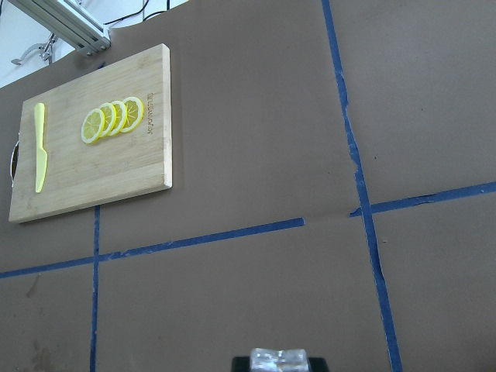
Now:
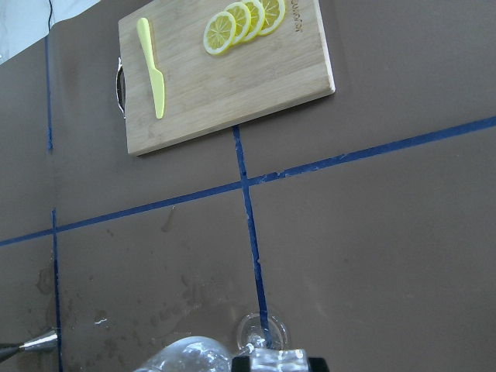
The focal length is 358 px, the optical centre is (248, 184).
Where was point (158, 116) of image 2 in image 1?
[37, 190]
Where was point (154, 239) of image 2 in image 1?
[18, 304]
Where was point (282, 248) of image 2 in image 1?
[115, 322]
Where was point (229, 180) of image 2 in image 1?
[85, 255]
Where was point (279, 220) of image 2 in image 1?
[116, 295]
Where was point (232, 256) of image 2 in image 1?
[76, 325]
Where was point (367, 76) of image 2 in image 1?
[195, 177]
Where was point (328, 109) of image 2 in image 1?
[166, 201]
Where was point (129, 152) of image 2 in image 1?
[10, 220]
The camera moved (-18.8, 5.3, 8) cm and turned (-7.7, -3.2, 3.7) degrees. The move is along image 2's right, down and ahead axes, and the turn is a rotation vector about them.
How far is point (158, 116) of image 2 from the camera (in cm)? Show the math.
In image 1: (37, 190)
Lens distortion: small
Corrected for the turn = (37, 190) rotated by (7.7, 3.2, -3.7) degrees = (62, 155)
Parallax in x = 62 − 158 = -96 px
Pixels from centre = 62 − 248 = -186 px
Depth = (focal length × move right − pixels from centre × move ahead) ÷ parallax = (358 × (-18.8) − (-186) × 8) ÷ (-96) = (-6730.4 − (-1488)) ÷ (-96) = -5242.4 ÷ (-96) = 54.6 cm
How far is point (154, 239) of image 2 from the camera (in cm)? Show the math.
In image 1: (18, 304)
Lens distortion: small
Corrected for the turn = (18, 304) rotated by (7.7, 3.2, -3.7) degrees = (59, 262)
Parallax in x = 59 − 154 = -95 px
Pixels from centre = 59 − 248 = -189 px
Depth = (focal length × move right − pixels from centre × move ahead) ÷ parallax = (358 × (-18.8) − (-189) × 8) ÷ (-95) = (-6730.4 − (-1512)) ÷ (-95) = -5218.4 ÷ (-95) = 54.9 cm
